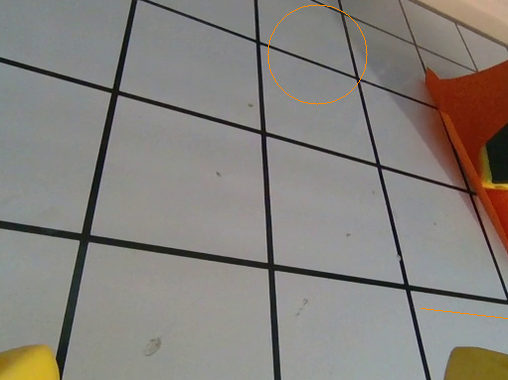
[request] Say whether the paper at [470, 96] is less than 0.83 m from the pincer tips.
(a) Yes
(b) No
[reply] (a)
